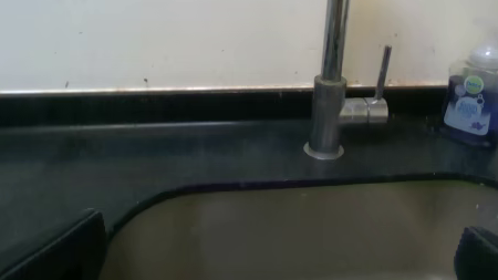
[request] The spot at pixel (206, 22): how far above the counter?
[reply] It's 133 millimetres up.
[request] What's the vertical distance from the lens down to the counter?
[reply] The camera is at 247 millimetres.
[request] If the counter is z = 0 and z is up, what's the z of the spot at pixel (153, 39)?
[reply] Its height is 113 millimetres.
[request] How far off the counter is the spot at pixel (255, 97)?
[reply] It's 38 millimetres up.
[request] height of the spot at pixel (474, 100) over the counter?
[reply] It's 53 millimetres up.
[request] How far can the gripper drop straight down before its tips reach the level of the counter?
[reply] I'd estimate 172 millimetres.
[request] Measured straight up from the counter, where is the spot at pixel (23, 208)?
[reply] It's 0 millimetres up.
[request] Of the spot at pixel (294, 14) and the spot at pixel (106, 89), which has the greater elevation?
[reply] The spot at pixel (294, 14) is higher.
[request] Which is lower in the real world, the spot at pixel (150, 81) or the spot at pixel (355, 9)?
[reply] The spot at pixel (150, 81) is lower.
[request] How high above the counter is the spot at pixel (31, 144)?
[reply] Its height is 0 millimetres.
